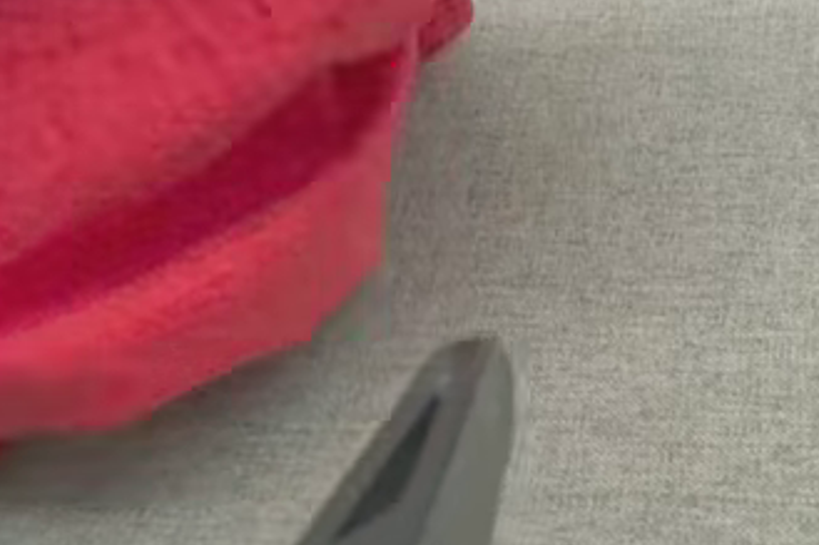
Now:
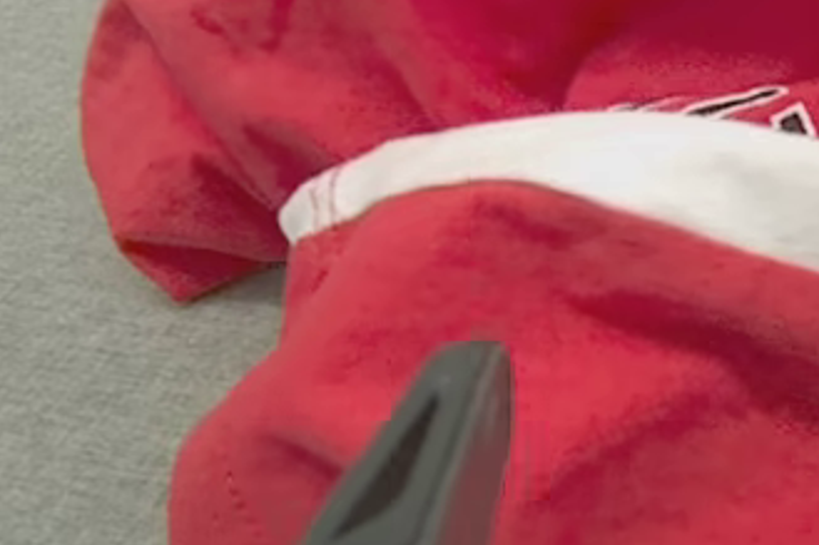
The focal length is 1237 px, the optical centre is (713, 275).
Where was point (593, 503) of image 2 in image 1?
[60, 370]
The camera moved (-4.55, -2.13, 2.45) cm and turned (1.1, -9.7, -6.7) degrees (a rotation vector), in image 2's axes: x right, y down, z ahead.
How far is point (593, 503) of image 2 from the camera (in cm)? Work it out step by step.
Match in image 1: (60, 370)
Lens distortion: small
Corrected for the turn = (60, 370) rotated by (-1.1, 9.7, 6.7) degrees = (300, 327)
Parallax in x = 300 - 593 = -293 px
Pixels from centre = 300 - 713 = -413 px
Depth = (focal length * move right - pixels from centre * move ahead) / parallax = (1237 * (-4.55) - (-413) * 2.45) / (-293) = (-5628.35 - (-1011.85)) / (-293) = -4616.5 / (-293) = 15.8 cm
